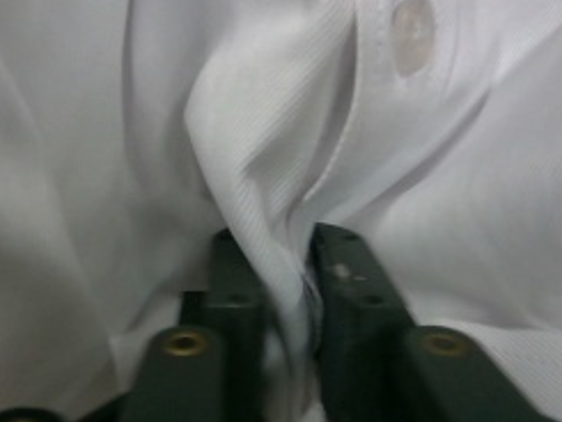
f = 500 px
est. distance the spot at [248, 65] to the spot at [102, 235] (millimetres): 50
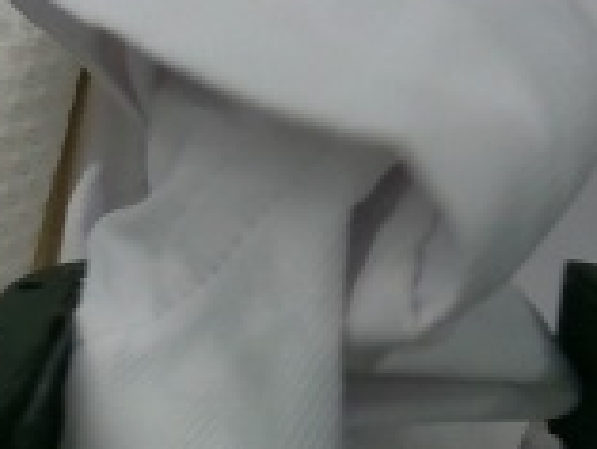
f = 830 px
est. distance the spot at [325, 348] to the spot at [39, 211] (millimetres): 100
